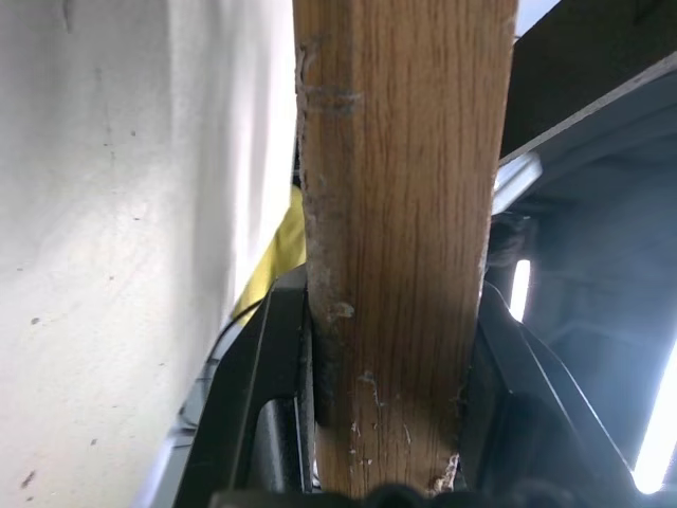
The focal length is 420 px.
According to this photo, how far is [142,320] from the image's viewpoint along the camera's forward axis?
7.87 inches

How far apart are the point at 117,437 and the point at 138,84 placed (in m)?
0.16

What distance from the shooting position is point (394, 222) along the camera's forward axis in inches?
2.39

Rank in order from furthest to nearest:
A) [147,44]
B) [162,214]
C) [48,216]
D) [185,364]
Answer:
[185,364] > [162,214] > [147,44] > [48,216]

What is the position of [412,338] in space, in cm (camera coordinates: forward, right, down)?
(6.7, 1.2, 1.3)

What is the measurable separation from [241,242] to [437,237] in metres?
0.34

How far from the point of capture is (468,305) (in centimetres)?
6.5

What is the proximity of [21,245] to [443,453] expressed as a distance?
12.2cm

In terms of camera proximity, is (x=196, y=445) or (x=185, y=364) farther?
(x=185, y=364)

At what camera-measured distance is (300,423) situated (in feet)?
0.21

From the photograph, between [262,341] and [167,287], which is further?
[167,287]

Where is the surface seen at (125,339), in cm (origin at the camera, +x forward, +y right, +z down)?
(18.6, -9.6, 3.8)

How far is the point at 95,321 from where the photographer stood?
6.28 inches

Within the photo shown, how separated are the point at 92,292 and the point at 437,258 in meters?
0.14

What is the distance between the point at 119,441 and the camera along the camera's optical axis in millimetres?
196

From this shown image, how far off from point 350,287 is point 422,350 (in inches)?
0.65

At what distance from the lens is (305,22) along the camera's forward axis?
56 millimetres

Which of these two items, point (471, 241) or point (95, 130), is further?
point (95, 130)

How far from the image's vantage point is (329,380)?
72 millimetres

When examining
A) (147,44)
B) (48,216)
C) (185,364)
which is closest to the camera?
(48,216)

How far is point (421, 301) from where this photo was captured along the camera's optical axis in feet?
0.21

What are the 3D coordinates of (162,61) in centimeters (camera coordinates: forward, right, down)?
(17.1, -7.3, -8.0)
